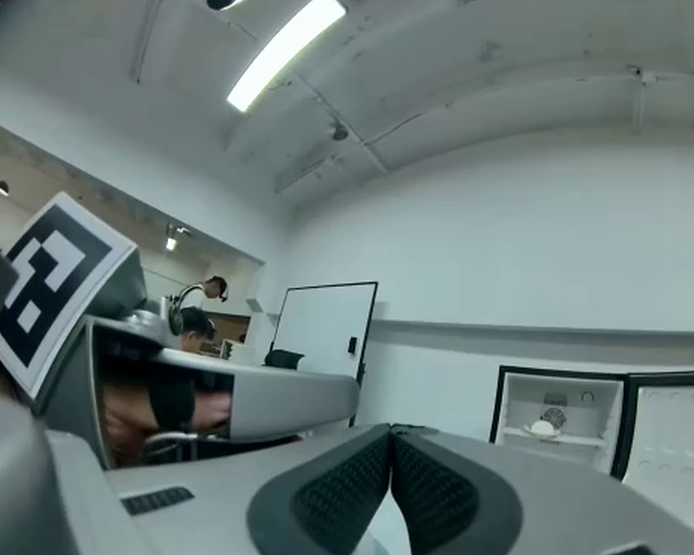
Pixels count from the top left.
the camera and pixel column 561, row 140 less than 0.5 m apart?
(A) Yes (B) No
(B)
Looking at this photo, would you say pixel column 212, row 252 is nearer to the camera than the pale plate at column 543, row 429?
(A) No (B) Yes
(A)
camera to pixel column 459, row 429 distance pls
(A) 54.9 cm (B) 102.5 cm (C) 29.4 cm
(B)
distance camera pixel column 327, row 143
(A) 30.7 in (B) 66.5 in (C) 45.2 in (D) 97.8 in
(D)
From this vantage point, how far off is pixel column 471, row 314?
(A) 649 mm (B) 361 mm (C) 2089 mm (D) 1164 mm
(D)
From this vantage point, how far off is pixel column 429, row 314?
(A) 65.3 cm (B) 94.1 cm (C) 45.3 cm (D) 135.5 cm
(D)
